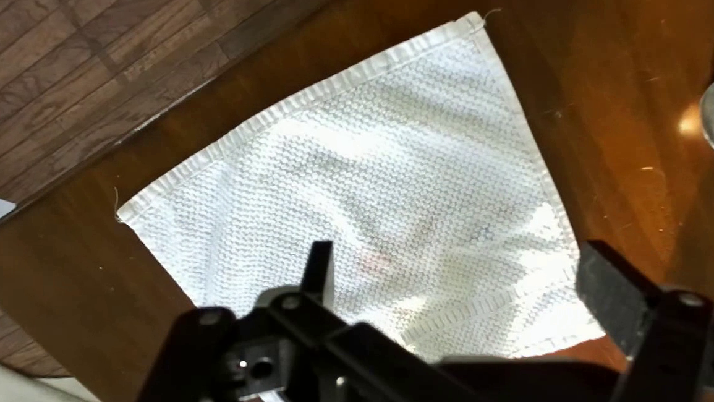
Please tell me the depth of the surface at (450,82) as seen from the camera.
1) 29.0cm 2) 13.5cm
1
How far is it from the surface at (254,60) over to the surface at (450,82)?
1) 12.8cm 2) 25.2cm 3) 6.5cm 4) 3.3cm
1
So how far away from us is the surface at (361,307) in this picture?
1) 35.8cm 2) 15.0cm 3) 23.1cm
1
